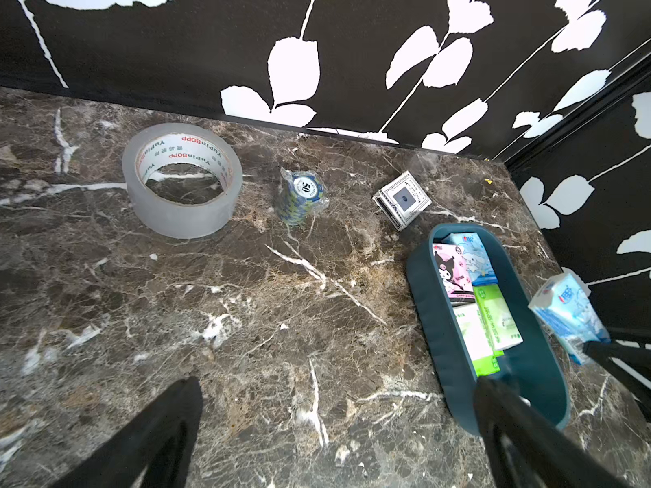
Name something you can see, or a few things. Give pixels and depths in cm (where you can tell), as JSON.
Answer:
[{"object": "grey square", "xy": [403, 199], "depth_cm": 41.7}, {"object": "blue cartoon pack", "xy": [567, 312], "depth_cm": 25.8}, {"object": "clear tape roll", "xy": [182, 181]}]

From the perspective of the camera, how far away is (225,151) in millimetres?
288

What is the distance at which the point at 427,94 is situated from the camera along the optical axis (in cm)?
45.2

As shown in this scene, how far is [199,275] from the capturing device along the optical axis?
0.894 feet

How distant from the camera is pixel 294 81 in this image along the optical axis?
377 millimetres

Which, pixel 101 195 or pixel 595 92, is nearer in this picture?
pixel 101 195

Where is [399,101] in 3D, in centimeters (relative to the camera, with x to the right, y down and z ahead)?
(12.6, -22.7, 45.3)

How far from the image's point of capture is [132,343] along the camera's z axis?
23.2 centimetres

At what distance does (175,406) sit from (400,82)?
18.41 inches

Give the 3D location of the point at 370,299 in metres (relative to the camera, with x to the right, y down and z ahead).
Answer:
(0.057, 0.064, 0.342)

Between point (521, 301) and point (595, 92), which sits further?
point (595, 92)

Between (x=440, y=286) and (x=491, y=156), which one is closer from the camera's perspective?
(x=440, y=286)

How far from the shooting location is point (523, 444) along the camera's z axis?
0.237ft

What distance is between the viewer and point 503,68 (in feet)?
1.43

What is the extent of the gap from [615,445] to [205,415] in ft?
2.06

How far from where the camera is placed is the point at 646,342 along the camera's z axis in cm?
23.8

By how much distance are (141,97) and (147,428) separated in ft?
1.25

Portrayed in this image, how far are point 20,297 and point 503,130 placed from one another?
793 millimetres
